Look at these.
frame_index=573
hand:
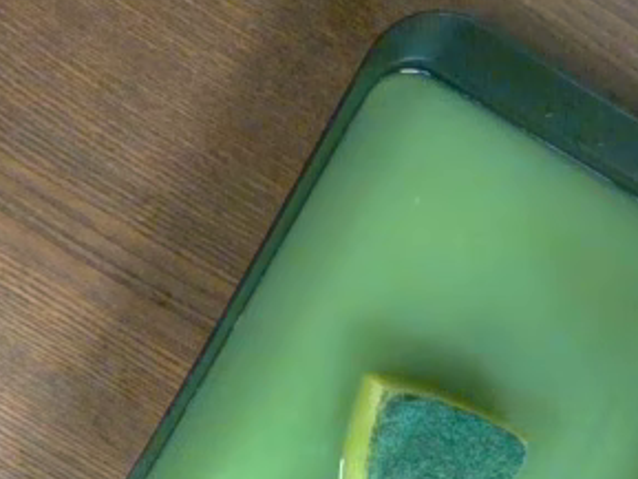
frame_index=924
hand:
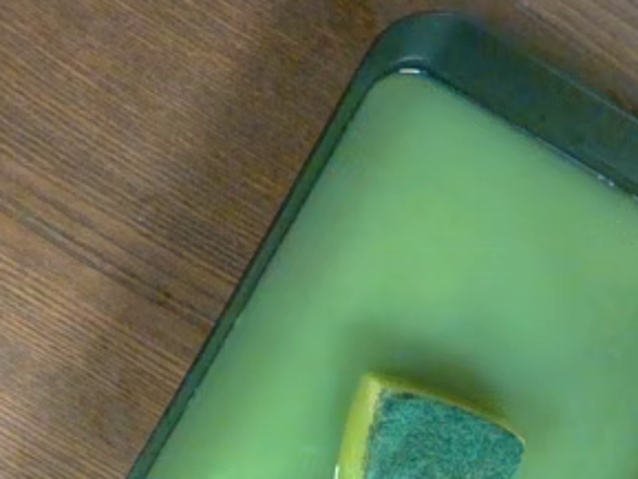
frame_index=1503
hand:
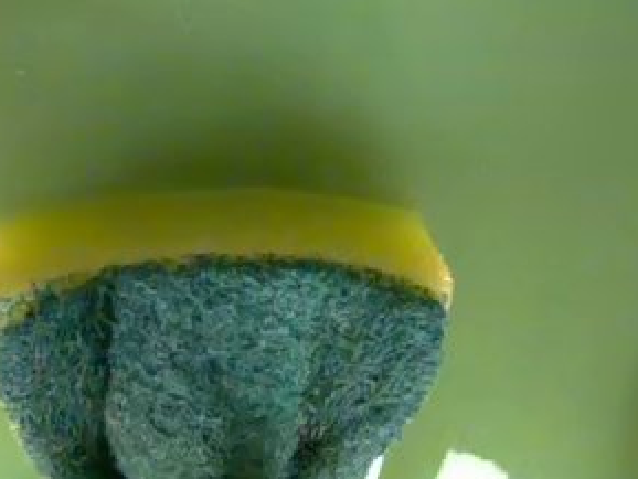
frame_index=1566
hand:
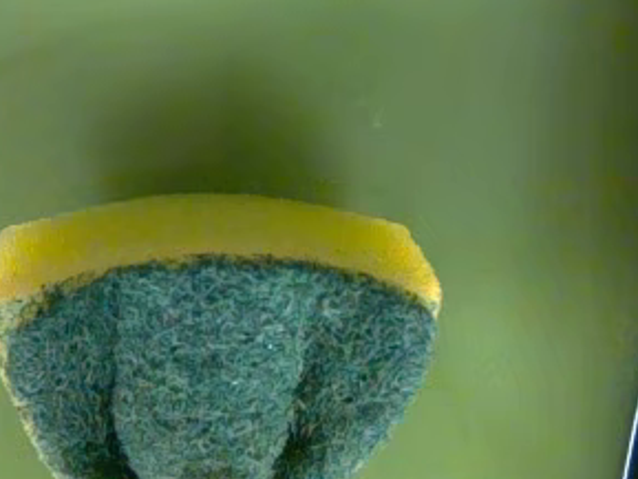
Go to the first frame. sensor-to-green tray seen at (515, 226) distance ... 0.274 m
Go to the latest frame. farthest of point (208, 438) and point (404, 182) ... Point (404, 182)
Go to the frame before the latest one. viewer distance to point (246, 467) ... 0.085 m
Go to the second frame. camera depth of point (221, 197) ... 0.262 m
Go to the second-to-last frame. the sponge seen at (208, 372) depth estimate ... 0.081 m
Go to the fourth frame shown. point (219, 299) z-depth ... 0.084 m
